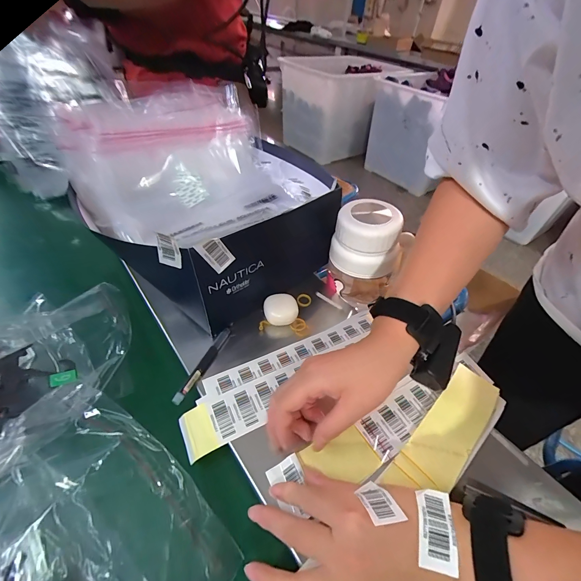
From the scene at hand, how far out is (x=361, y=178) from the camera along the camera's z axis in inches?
87.17

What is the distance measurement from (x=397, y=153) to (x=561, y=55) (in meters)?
2.090

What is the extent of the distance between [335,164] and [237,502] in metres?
2.334

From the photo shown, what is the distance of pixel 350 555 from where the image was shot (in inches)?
8.31

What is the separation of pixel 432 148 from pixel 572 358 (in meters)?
0.402

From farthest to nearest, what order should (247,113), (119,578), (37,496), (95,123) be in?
(247,113), (95,123), (37,496), (119,578)

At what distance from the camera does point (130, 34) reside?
1.707ft

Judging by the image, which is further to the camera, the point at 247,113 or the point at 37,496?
the point at 247,113

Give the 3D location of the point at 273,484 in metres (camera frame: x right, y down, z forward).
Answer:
(-0.016, 0.180, 0.281)

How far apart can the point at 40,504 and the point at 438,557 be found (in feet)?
1.075

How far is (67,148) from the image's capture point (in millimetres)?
396

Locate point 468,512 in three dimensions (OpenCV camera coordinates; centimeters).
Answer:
(12.9, 16.0, 21.9)

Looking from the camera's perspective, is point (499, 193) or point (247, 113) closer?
point (499, 193)

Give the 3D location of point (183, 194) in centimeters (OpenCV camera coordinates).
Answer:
(-17.2, -15.5, 48.9)

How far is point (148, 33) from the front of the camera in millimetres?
525

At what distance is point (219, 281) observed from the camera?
13.91 inches

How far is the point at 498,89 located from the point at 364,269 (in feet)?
0.759

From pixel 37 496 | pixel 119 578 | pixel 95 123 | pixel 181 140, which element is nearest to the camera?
pixel 119 578

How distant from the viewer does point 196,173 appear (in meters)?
0.509

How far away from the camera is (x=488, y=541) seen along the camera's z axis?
203mm

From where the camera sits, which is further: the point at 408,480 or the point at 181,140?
the point at 181,140

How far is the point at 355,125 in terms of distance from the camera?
2.141 metres

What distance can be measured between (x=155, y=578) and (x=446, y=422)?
29.8 cm
